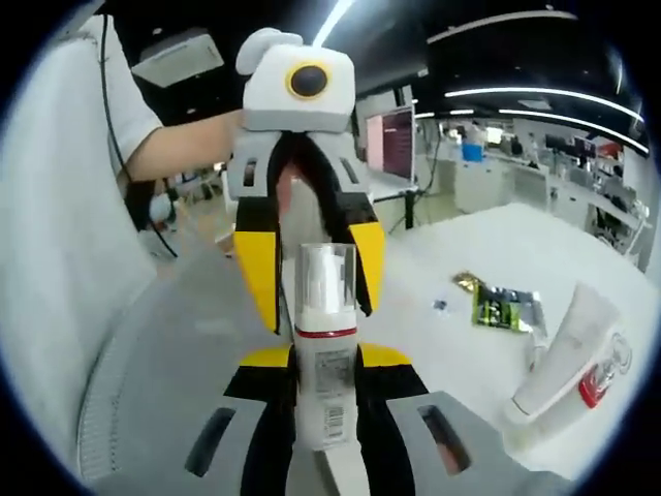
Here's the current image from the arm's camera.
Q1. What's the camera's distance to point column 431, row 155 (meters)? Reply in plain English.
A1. Point column 431, row 155 appears at a camera distance of 3.009 meters.

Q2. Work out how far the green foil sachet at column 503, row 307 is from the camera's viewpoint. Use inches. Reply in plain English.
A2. Looking through the camera, the green foil sachet at column 503, row 307 is about 11.5 inches away.

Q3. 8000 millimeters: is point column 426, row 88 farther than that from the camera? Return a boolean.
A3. false

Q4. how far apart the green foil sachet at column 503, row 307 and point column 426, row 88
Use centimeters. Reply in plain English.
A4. The estimated distance from point column 426, row 88 to the green foil sachet at column 503, row 307 is 536.8 centimeters.

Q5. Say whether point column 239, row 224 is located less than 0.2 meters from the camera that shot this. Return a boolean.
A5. true

